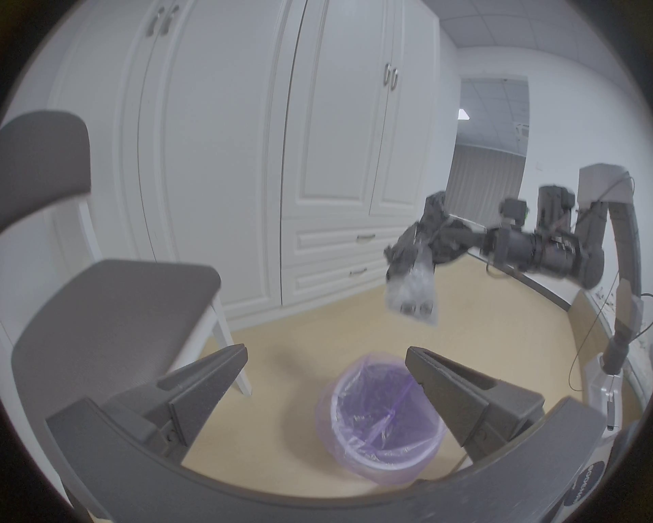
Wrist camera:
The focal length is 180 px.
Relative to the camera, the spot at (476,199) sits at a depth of 4.665 metres.
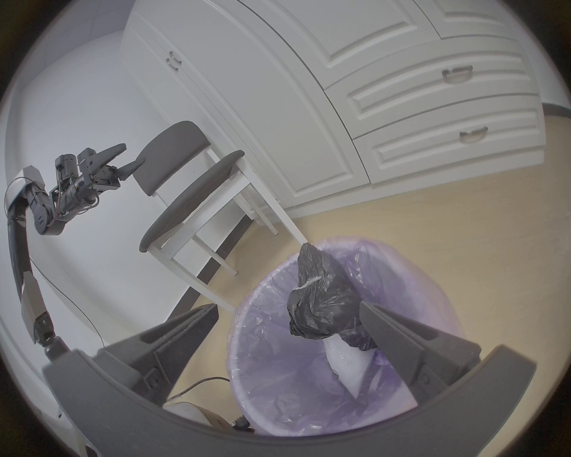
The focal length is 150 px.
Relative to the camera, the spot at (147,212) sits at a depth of 0.777 metres.
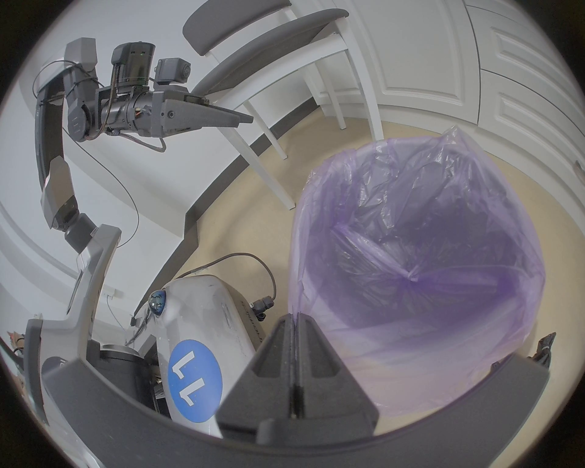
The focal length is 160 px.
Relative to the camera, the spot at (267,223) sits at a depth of 0.581 metres.
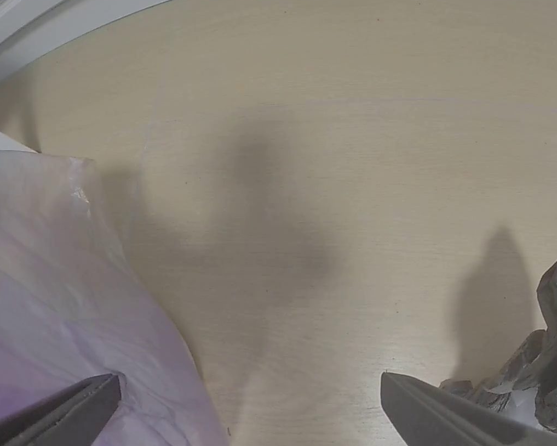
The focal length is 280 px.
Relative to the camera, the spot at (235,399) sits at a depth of 0.218 metres.
